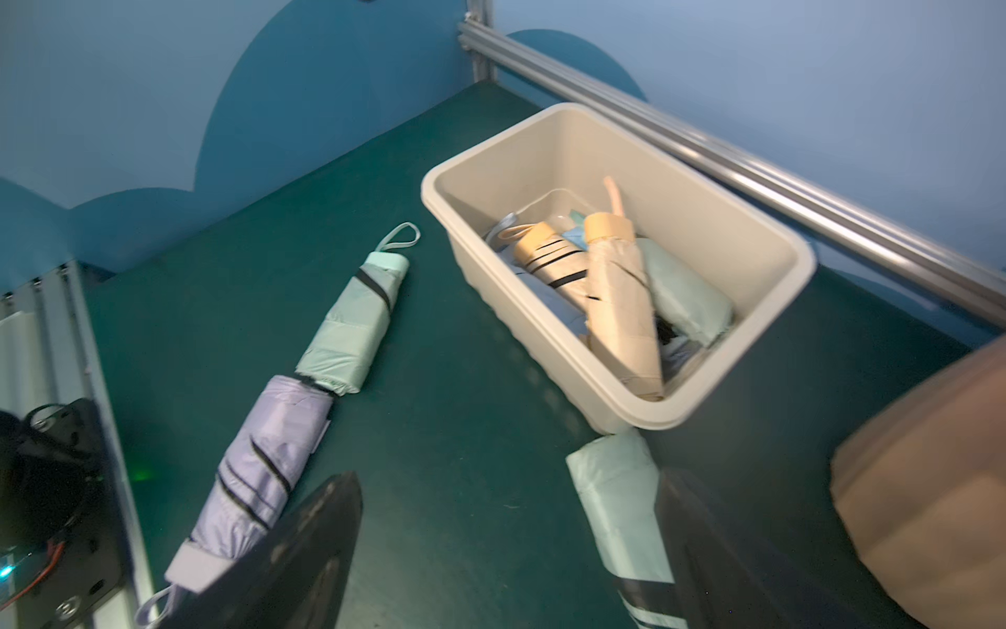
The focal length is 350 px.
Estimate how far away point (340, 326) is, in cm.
38.9
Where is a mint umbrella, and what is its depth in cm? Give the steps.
Location: (353, 327)
Opposite edges: (341, 293), (390, 317)
Size in pixels = sqrt((390 - 341)^2 + (317 - 293)^2) = 55 px
Real size: about 6.5 cm
Depth = focal length * real size / size in pixels = 350 * 6.5 / 55 = 41.4 cm
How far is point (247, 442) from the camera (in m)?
0.318
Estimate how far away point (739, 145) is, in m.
0.450
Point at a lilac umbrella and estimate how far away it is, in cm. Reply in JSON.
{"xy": [261, 463], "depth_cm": 31.1}
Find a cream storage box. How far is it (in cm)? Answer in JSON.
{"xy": [599, 389], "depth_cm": 24.1}
